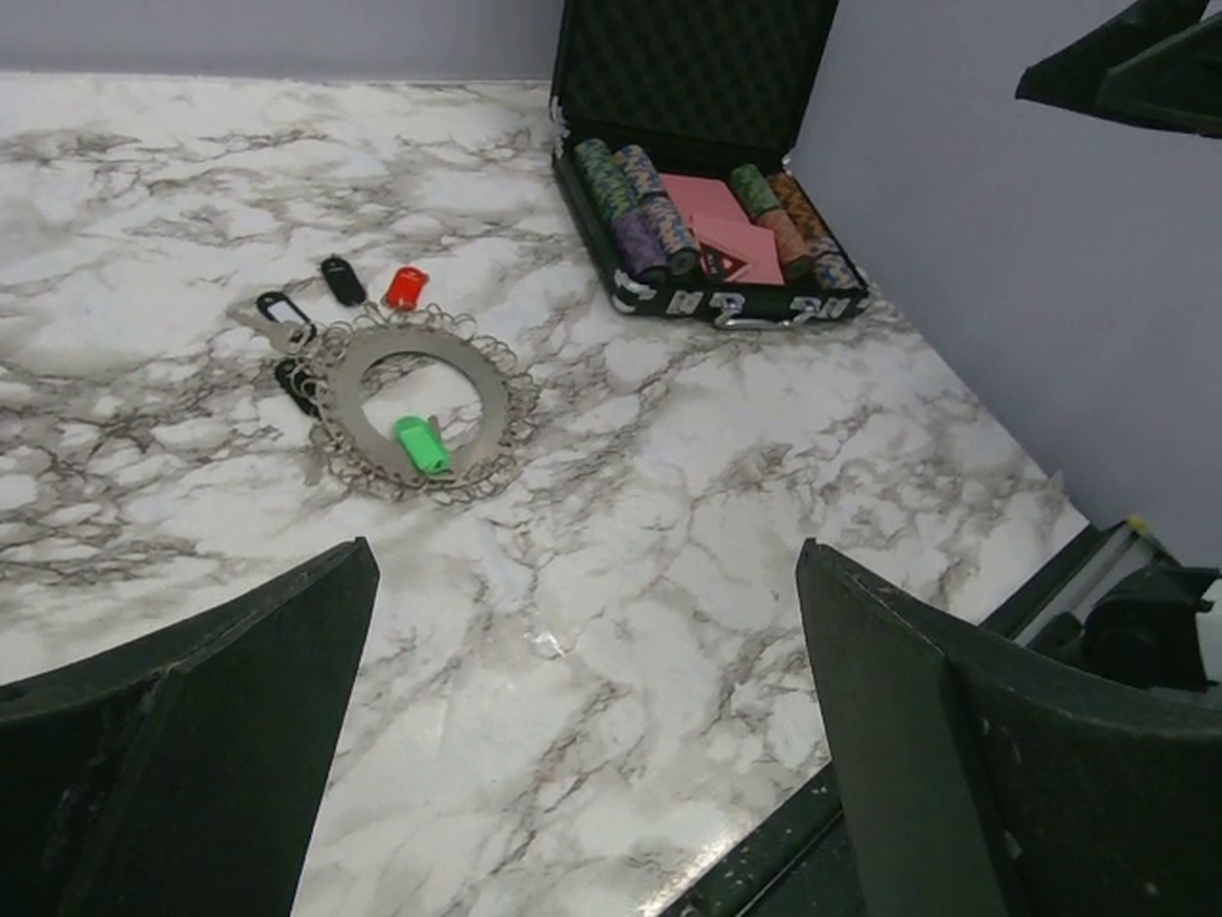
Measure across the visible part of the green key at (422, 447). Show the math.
Physical size ≈ 4.8 cm
Endpoints: (410, 416), (435, 480)
Size in the image = √((435 − 410)² + (480 − 416)²) = 69 px
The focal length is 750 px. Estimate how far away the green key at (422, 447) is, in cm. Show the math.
Depth = focal length × physical size ÷ size in the image = 750 × 4.8 ÷ 69 = 52.2 cm
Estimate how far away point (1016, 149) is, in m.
0.76
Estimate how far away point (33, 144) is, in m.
0.51
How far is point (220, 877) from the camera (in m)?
0.09
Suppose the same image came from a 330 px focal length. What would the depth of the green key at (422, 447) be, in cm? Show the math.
Depth = focal length × physical size ÷ size in the image = 330 × 4.8 ÷ 69 = 23.0 cm
